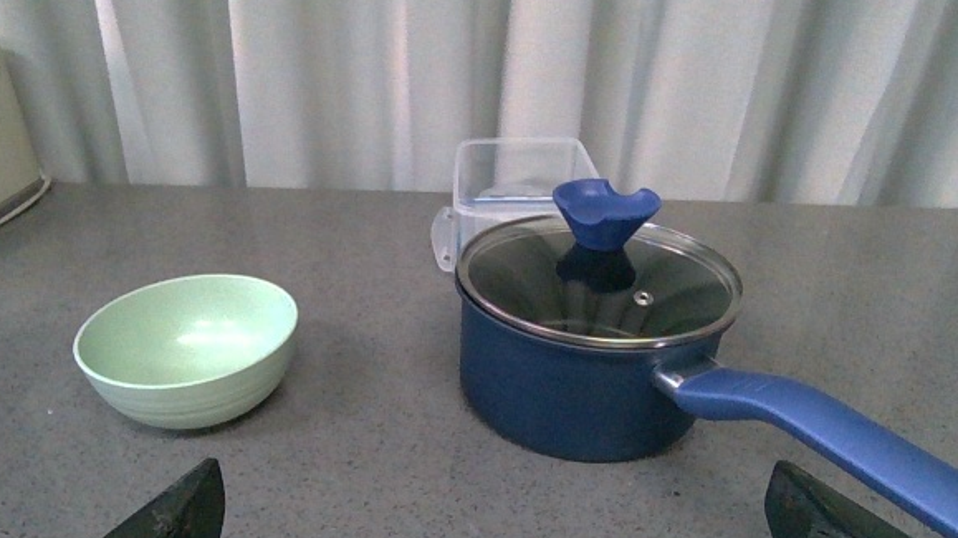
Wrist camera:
Q1. If only the long handle can be moved, which way, right or left, should it go in the camera image to line up with the gripper?
A1. Left.

Q2. Which way, right or left, should a helper shove the long handle, as seen by the camera, so the gap between it and the gripper shrinks?
A2. Left.

Q3. If this photo were printed as a transparency, would the green bowl seen at (184, 353) appear on the right or left when viewed face-up?
A3. Left.

